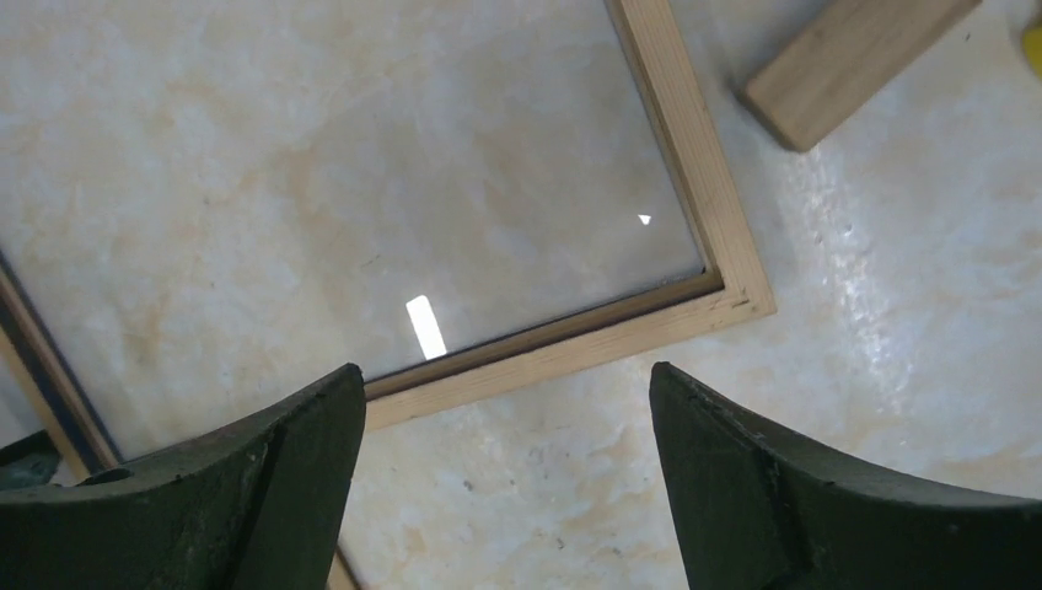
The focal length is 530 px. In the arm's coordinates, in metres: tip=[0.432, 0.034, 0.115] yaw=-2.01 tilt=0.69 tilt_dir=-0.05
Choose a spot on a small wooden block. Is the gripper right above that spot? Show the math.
Small wooden block: pixel (866, 37)
Where the gripper would land: (575, 296)
Offset right in the image ≈ 0.093 m
Offset up in the image ≈ 0.096 m
Image right, in the arm's axes = (cos(yaw), sin(yaw)) = (cos(-2.01), sin(-2.01)) = (-0.425, -0.905)
Image up, in the arm's axes = (-sin(yaw), cos(yaw)) = (0.905, -0.425)
Move = offset right × image right + offset up × image up = 0.093 × (-0.425, -0.905) + 0.096 × (0.905, -0.425) = (0.047, -0.125) m
New position = tip + move = (0.432, 0.034) + (0.047, -0.125) = (0.479, -0.091) m
Distance to move = √(0.047² + (-0.125)²) = 0.134 m
Lined up (within 0.02 m)? 0.134 ≥ 0.02, so no
